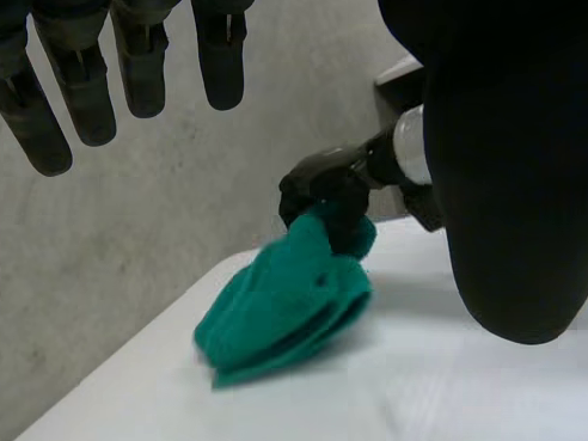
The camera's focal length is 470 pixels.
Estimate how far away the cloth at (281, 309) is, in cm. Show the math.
True size ≈ 24.2 cm
Edge pixels: (214, 370), (373, 227)
Size in the image = √((373 - 214)² + (370 - 227)²) = 214 px
Distance = focal length × true size / size in the image = 470 × 24.2 / 214 = 53.1 cm
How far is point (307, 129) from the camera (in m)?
1.269
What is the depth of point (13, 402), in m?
0.651
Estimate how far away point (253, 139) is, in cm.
109.7
